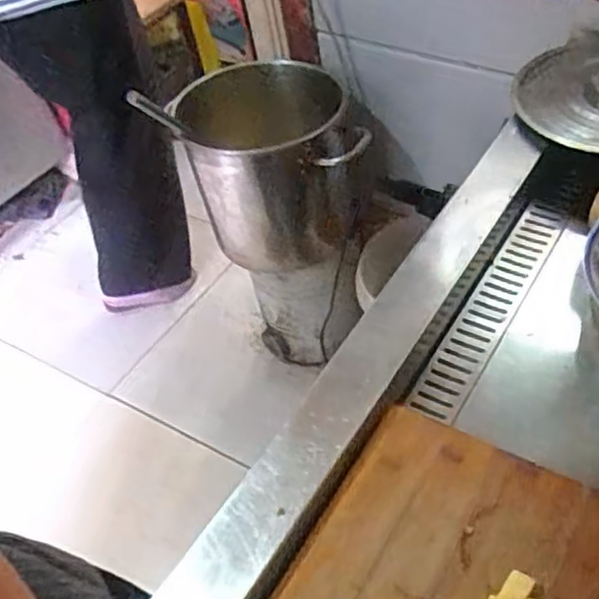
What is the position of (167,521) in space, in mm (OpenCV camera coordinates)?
(-277, 490, 1515)

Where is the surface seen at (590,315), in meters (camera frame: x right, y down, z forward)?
(0.319, 0.018, 0.692)

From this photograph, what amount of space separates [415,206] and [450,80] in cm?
23.9

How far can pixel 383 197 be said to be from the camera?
4.123 feet

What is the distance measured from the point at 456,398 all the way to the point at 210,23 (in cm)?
225.4

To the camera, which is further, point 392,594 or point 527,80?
point 527,80

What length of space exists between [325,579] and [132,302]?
145.2 cm

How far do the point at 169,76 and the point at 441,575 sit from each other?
2.274 meters

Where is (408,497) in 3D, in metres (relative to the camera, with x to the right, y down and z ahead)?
(0.098, 0.171, 0.566)

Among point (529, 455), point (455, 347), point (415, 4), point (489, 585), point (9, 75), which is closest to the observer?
point (489, 585)

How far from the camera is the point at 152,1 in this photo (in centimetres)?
238.2

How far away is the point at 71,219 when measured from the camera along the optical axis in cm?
223.1

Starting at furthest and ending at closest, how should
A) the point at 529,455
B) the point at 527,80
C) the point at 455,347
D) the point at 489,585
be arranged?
the point at 527,80 → the point at 455,347 → the point at 529,455 → the point at 489,585

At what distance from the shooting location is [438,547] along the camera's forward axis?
0.531 meters

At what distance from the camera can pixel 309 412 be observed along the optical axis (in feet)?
2.002

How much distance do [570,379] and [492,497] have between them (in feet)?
0.560

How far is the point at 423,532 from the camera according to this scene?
21.36 inches

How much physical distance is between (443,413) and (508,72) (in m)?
0.718

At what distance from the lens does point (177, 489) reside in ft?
5.078

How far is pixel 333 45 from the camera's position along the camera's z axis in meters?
1.329

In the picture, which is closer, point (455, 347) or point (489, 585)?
point (489, 585)

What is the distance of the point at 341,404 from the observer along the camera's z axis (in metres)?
0.609
